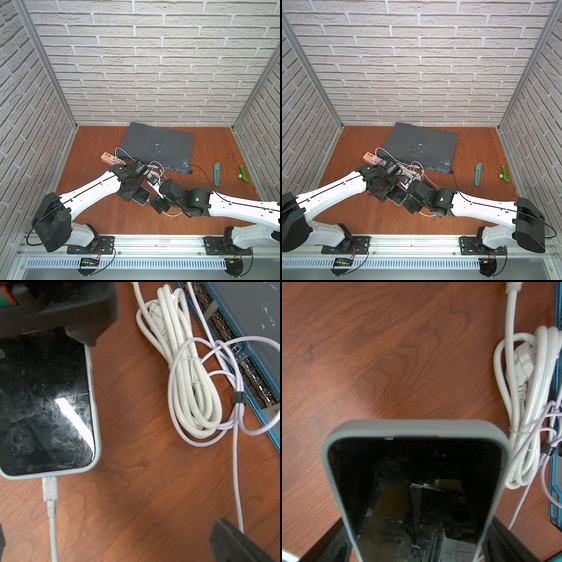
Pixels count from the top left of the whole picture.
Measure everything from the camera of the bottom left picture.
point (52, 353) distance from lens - 14.2 centimetres.
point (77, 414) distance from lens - 14.1 centimetres.
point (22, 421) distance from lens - 13.9 centimetres.
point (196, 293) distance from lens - 29.0 centimetres.
